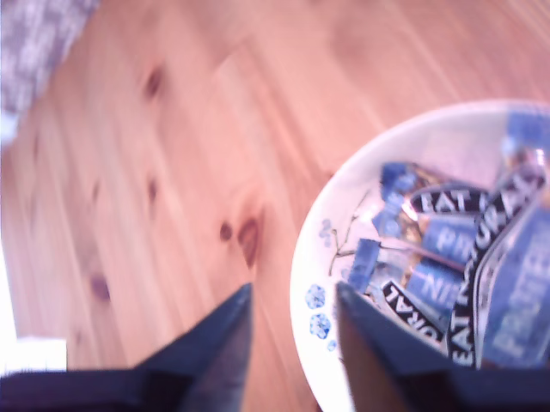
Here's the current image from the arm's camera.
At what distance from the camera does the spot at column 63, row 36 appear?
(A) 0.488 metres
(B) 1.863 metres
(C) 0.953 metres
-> A
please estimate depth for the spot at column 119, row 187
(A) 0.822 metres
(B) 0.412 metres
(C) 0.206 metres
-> B
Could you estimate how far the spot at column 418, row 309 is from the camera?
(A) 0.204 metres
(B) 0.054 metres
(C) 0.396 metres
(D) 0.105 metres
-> A
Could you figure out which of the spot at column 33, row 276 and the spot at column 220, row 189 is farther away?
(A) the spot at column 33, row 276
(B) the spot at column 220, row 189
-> A
